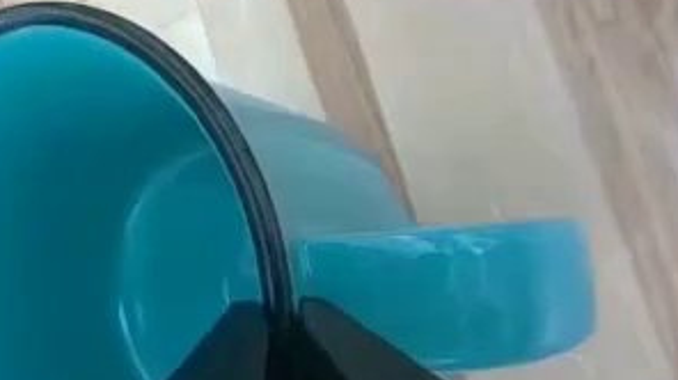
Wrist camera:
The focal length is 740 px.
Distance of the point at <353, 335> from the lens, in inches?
Close to 3.6 in.

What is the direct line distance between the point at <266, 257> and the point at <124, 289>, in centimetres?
Somewhere around 7.8 cm.

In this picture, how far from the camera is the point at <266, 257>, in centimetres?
Close to 10.1 cm.

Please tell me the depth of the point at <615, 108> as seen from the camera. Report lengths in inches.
The camera is 7.2 in from the point at <615, 108>.

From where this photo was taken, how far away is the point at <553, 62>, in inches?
The camera is 7.4 in from the point at <553, 62>.

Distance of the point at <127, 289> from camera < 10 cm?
No

